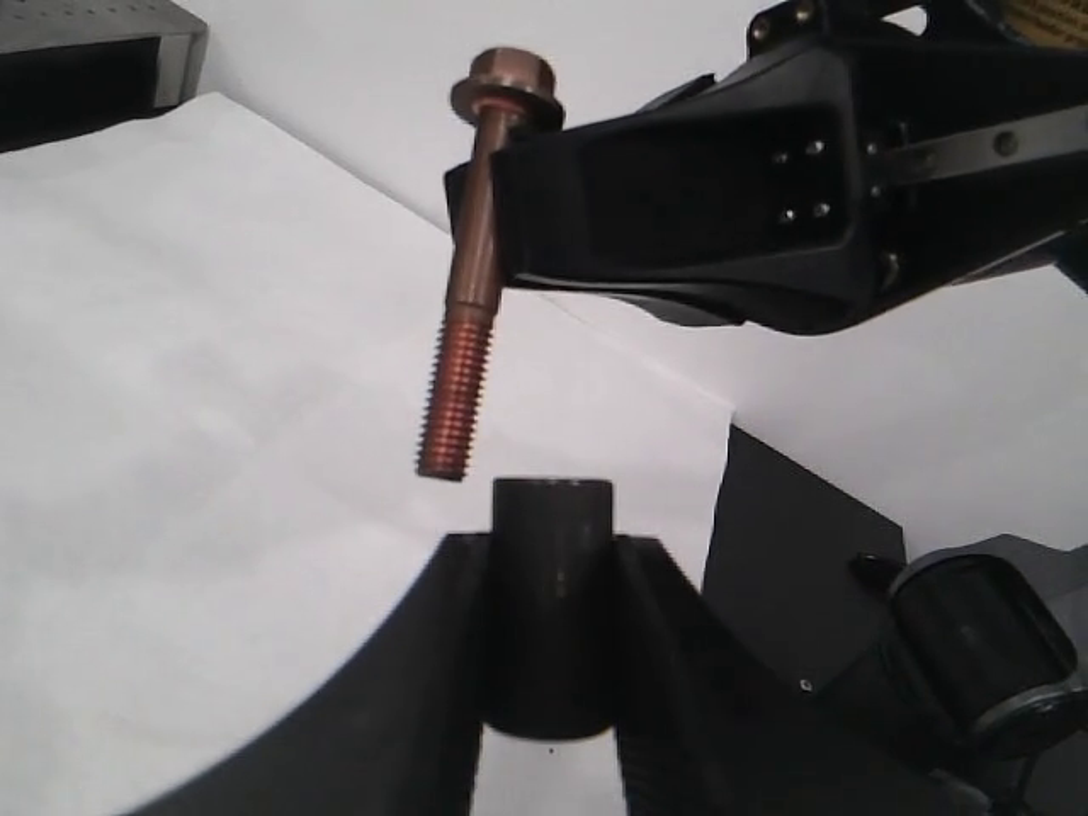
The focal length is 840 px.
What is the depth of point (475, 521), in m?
0.52
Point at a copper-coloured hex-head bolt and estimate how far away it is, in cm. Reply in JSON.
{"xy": [461, 322], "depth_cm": 13.6}
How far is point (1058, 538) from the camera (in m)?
0.71
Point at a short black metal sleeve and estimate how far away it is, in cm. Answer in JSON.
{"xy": [553, 623], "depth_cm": 10.5}
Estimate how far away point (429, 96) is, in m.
0.72
